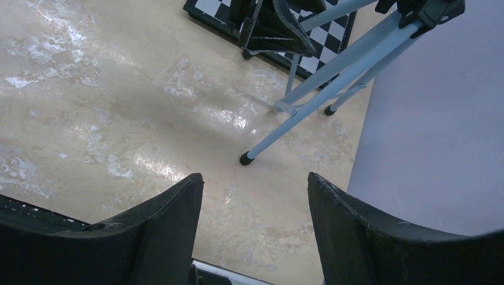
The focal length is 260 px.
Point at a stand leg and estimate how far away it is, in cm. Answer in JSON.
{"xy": [399, 35], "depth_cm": 23.4}
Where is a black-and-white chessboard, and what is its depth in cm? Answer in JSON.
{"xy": [330, 35], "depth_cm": 53.5}
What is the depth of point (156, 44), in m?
0.426
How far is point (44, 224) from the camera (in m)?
0.333
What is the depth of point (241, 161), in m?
0.442
